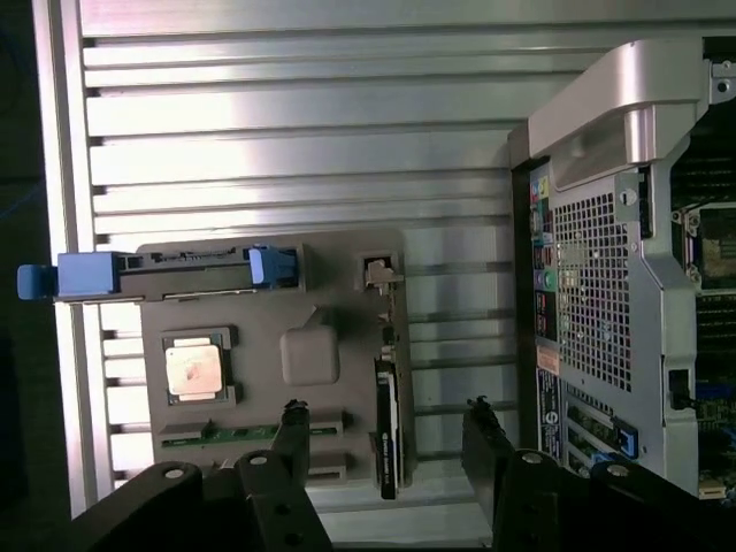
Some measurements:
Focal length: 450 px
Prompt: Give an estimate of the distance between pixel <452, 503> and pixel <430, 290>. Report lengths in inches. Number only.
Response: 7

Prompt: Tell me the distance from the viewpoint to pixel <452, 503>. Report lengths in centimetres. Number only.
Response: 39

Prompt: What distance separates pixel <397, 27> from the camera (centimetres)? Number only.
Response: 37

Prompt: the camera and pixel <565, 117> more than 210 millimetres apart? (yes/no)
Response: Yes

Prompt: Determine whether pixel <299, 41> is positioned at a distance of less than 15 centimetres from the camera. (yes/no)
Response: No

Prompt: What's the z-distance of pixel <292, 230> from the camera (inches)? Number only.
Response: 15

